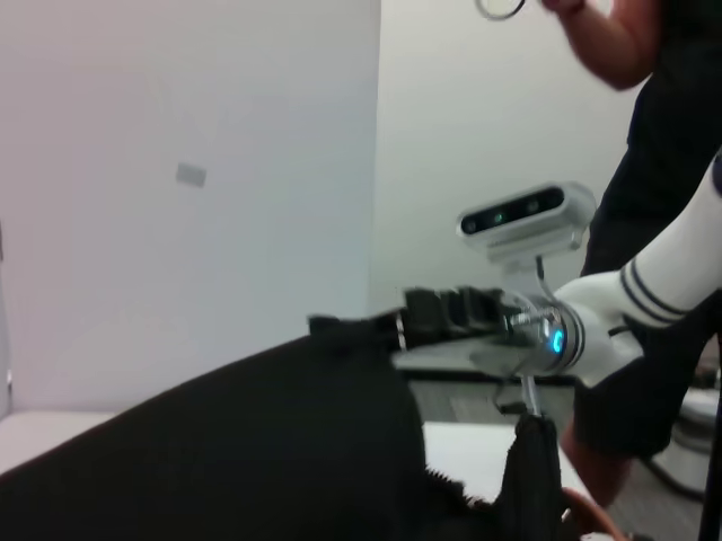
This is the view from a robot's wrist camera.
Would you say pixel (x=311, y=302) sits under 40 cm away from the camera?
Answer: no
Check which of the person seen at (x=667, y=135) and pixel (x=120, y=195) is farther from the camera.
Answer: the person seen at (x=667, y=135)
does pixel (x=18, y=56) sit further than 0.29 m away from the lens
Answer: yes
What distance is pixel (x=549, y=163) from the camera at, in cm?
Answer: 202.7 cm
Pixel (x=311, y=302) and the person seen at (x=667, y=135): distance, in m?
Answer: 0.640 m
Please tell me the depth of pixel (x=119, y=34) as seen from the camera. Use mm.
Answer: 702 mm
